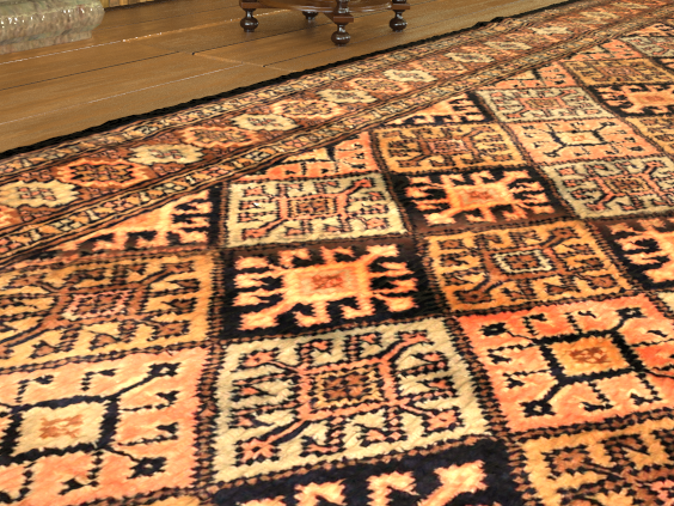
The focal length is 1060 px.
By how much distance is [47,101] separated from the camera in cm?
552

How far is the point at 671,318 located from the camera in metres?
3.23

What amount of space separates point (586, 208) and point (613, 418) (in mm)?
1665

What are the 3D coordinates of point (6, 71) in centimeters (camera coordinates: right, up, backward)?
(-191, 105, -613)

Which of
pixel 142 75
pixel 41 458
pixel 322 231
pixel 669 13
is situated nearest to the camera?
pixel 41 458

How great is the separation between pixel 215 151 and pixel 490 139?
52.4 inches

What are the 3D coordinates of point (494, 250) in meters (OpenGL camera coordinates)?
(0.55, 0.01, -3.72)

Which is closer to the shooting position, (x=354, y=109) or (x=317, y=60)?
(x=354, y=109)

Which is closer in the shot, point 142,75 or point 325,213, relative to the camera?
point 325,213

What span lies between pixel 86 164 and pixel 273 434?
2277 millimetres

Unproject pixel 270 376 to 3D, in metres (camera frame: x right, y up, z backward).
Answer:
(-0.18, -0.33, -2.79)

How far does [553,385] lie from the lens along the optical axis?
2807 mm

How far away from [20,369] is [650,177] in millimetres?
2927

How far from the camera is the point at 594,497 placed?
2.33 meters

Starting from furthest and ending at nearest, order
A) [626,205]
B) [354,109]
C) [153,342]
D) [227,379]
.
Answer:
1. [354,109]
2. [626,205]
3. [153,342]
4. [227,379]

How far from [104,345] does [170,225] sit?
97 cm

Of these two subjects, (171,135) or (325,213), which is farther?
(171,135)

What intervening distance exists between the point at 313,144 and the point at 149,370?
7.45ft

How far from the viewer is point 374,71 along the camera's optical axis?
6.42 metres

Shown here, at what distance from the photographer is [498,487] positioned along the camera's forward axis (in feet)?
7.72

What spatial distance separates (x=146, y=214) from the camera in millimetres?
3910

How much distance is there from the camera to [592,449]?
2523 millimetres

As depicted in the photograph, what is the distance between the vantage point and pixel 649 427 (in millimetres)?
2624
